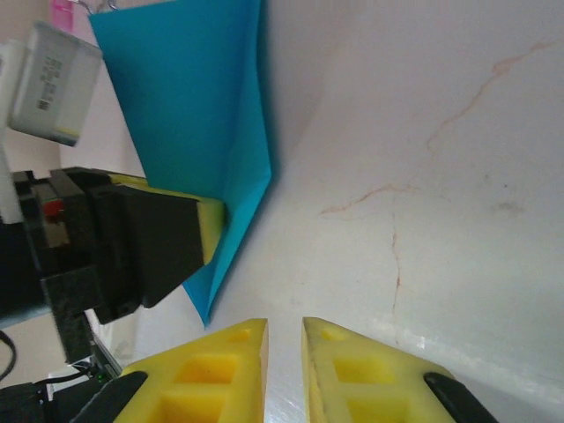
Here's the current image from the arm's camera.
Of the two, the spot at x=245, y=282 and the spot at x=542, y=254, the one nearest the camera is the spot at x=542, y=254.
Looking at the spot at x=447, y=248 and the spot at x=269, y=181, the one further back is the spot at x=269, y=181.
Of the spot at x=187, y=337 and the spot at x=173, y=91, the one farther from the camera is the spot at x=187, y=337.
The range from the camera to the spot at x=321, y=224 is 15 cm.
